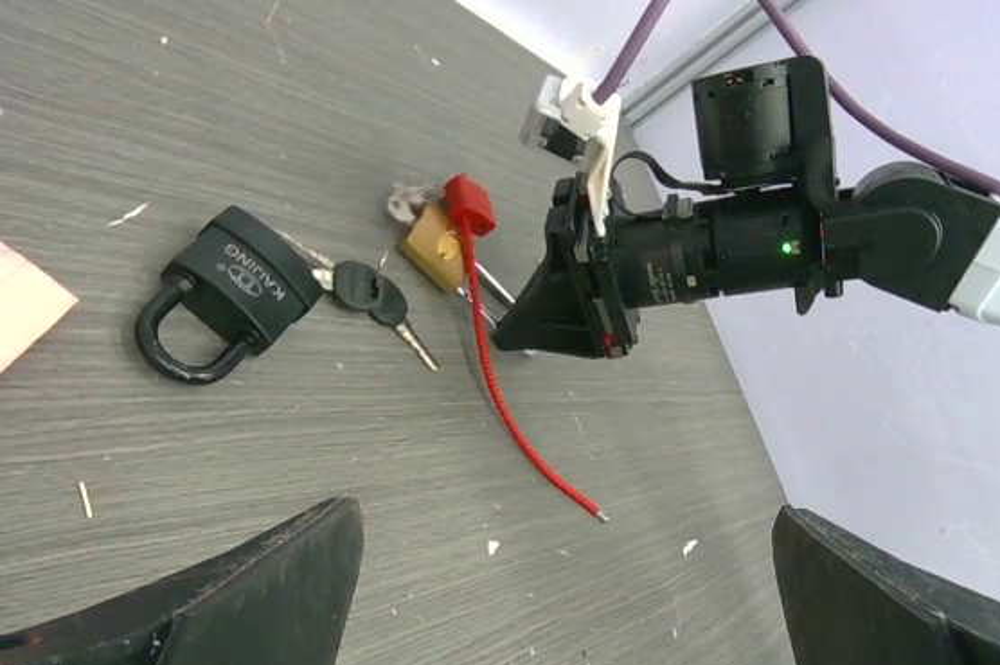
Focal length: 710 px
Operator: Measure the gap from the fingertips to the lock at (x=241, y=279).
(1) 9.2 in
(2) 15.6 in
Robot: 1
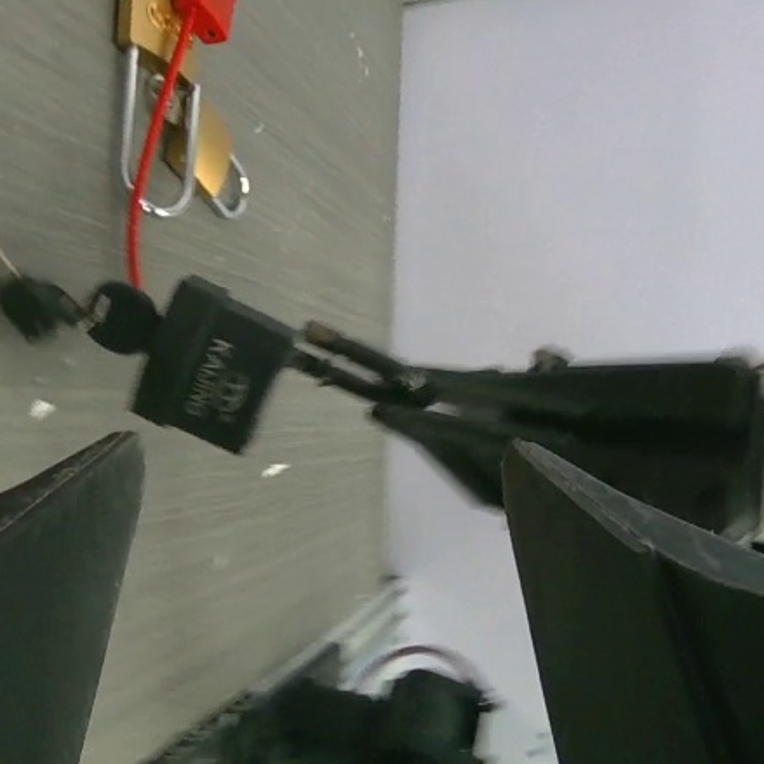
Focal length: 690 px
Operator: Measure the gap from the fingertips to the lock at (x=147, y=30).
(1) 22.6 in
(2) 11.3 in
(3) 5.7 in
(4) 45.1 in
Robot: 2
